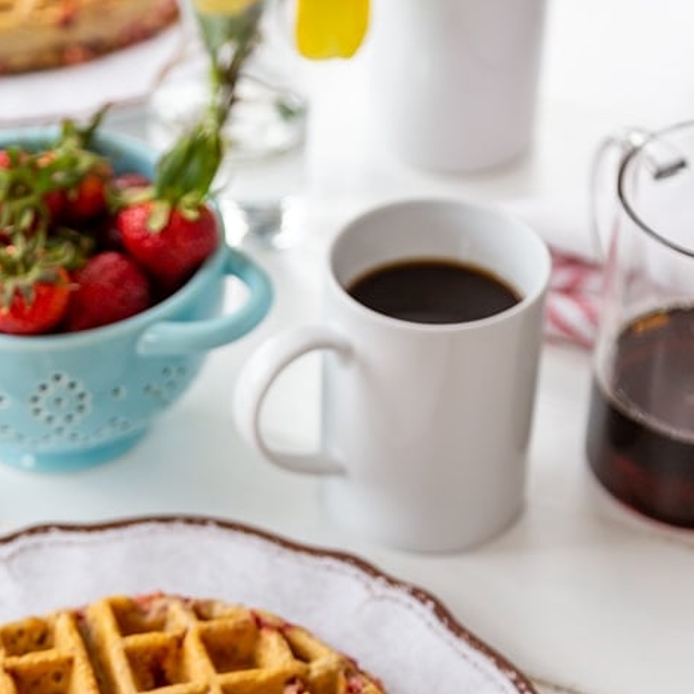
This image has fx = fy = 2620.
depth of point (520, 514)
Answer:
994mm
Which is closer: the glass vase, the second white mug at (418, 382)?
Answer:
the second white mug
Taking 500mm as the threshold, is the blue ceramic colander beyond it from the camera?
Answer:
yep
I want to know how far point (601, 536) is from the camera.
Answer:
985mm
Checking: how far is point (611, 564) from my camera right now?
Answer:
973mm
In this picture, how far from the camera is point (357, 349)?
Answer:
932mm
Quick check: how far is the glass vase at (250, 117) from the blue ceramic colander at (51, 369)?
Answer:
217mm
